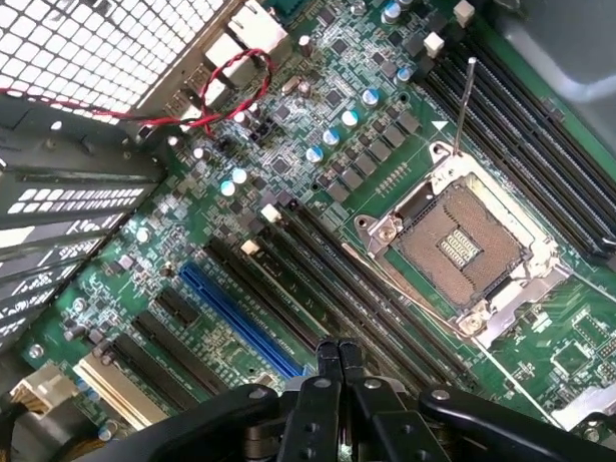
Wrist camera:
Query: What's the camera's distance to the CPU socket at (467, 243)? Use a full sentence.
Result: The depth of the CPU socket at (467, 243) is 21.6 centimetres.
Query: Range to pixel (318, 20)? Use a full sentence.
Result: The camera sees pixel (318, 20) at a depth of 20.9 centimetres.
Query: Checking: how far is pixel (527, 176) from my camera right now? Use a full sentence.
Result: The distance from the camera to pixel (527, 176) is 20.8 centimetres.
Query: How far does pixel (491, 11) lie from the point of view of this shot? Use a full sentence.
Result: The camera depth at pixel (491, 11) is 19.7 centimetres.
